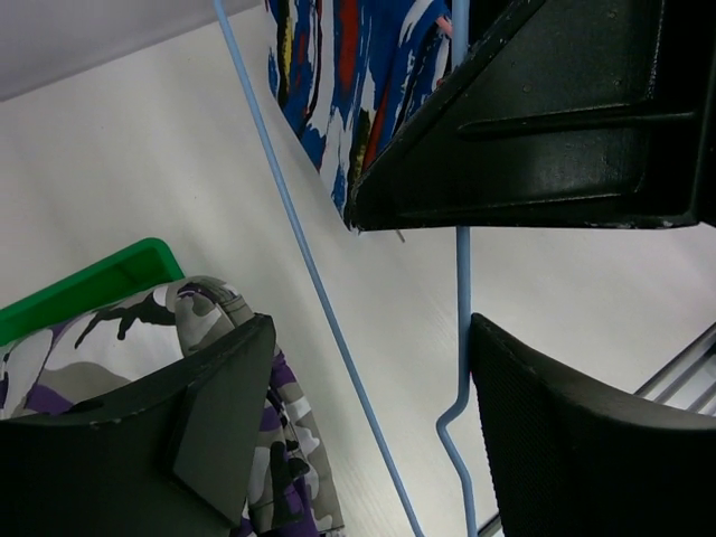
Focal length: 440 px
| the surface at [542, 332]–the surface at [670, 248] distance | 0.223 metres |
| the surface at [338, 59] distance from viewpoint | 0.354 metres |
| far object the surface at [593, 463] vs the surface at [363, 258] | the surface at [363, 258] |
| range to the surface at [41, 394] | 0.329 metres |
